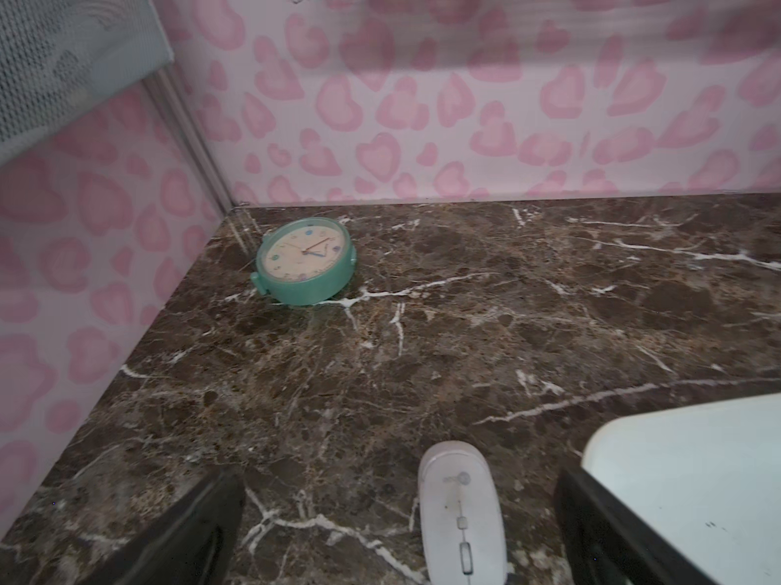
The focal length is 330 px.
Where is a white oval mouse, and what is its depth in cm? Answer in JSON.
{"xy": [459, 507], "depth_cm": 23.6}
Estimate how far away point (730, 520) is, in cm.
23.4
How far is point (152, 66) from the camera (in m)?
0.35
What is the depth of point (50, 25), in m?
0.27
